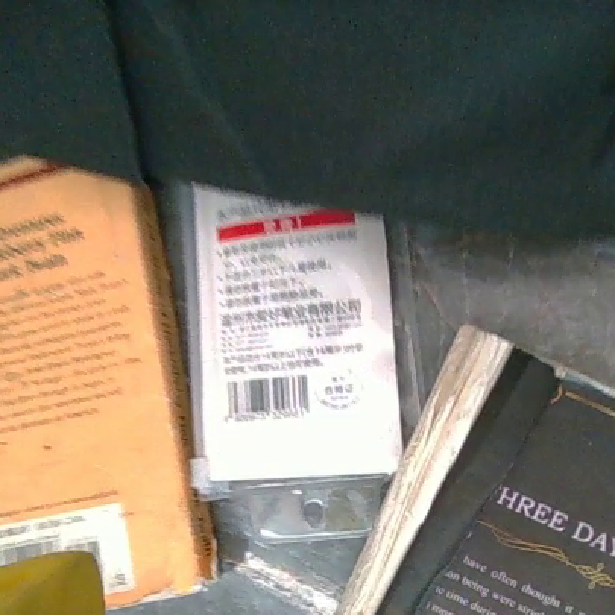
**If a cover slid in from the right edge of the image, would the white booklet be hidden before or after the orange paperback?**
before

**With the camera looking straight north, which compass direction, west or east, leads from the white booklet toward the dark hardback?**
east

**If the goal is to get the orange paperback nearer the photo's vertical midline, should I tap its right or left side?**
left

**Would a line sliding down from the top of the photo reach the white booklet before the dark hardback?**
yes

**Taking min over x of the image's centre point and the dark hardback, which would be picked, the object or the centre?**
the centre

